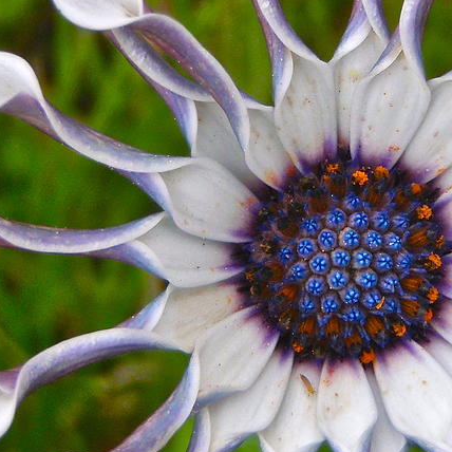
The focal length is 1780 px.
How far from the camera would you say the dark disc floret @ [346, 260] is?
12.5 cm

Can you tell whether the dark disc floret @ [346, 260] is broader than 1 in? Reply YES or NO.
NO

